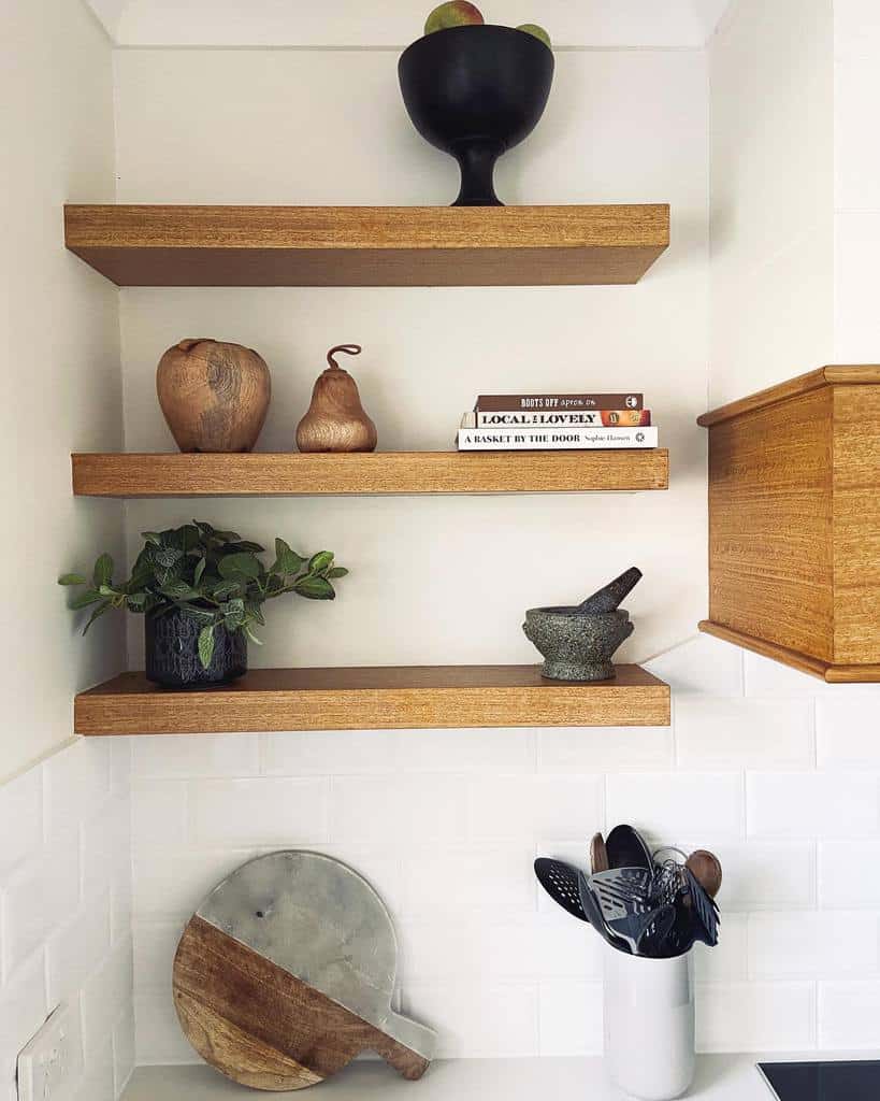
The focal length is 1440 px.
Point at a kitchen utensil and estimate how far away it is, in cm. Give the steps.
Position in the image: (293, 974)
Edges: (199, 906), (421, 1073)
Size in pixels = √((421 - 199)² + (1073 - 906)²) = 278 px
Real size ≈ 37.2 cm
Depth = focal length × real size / size in pixels = 1440 × 37.2 / 278 = 192.7 cm
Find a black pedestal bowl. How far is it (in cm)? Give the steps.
Position in the image: (476, 98)
Edges: (467, 203), (480, 26)
Size in pixels = √((480 - 467)² + (203 - 26)²) = 177 px
Real size ≈ 22.5 cm
Depth = focal length × real size / size in pixels = 1440 × 22.5 / 177 = 183.1 cm
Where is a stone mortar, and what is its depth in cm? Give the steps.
Position in the image: (576, 641)
Edges: (525, 637), (619, 645)
Size in pixels = √((619 - 525)² + (645 - 637)²) = 94 px
Real size ≈ 11.9 cm
Depth = focal length × real size / size in pixels = 1440 × 11.9 / 94 = 182.3 cm
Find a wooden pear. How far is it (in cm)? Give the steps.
Position in the image: (335, 412)
Edges: (333, 451), (340, 345)
Size in pixels = √((340 - 333)² + (451 - 345)²) = 106 px
Real size ≈ 13.4 cm
Depth = focal length × real size / size in pixels = 1440 × 13.4 / 106 = 182.0 cm
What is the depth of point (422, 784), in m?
1.99
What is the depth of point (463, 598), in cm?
199.0
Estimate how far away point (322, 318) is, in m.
1.97
